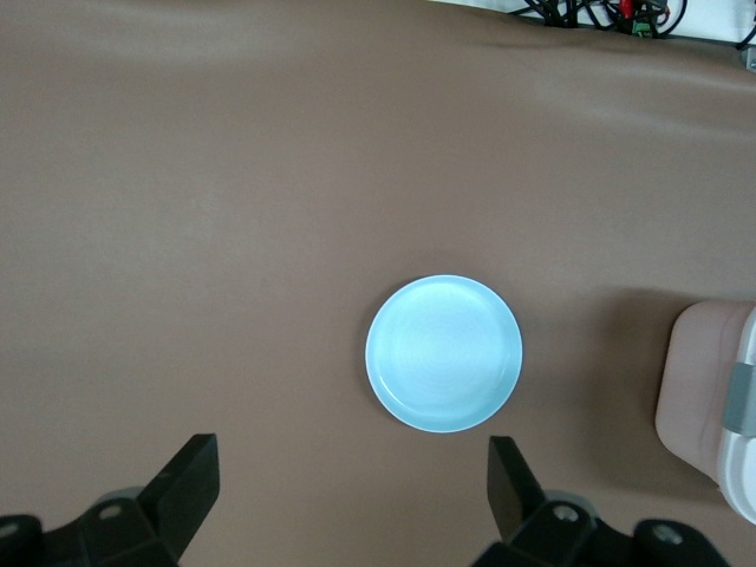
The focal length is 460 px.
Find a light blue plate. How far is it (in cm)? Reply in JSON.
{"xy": [444, 341], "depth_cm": 55.0}
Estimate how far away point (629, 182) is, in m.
0.568
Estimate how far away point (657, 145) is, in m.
0.570
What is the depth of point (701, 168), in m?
0.575
